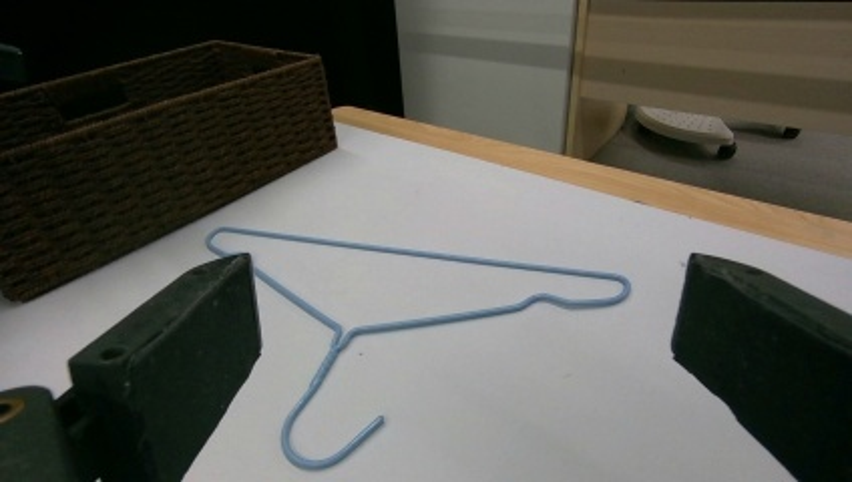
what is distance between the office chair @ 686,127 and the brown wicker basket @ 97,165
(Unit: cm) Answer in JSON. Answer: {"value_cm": 182.3}
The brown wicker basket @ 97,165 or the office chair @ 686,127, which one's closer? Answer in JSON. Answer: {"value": "brown wicker basket"}
